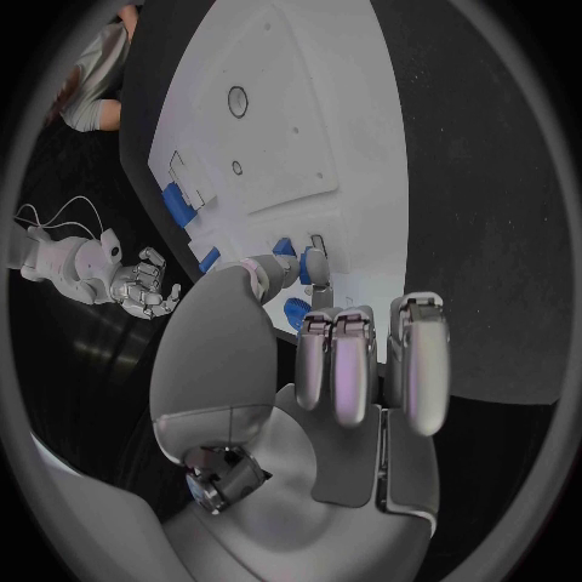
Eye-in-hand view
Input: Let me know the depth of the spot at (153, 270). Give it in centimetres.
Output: 24.7 centimetres.
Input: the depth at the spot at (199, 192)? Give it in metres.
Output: 0.166 metres.
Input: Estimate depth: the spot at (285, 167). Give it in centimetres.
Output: 11.4 centimetres.
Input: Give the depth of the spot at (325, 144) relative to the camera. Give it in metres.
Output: 0.092 metres.
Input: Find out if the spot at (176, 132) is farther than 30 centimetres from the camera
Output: No.
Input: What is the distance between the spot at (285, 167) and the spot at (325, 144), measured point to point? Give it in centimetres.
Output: 3.5 centimetres.
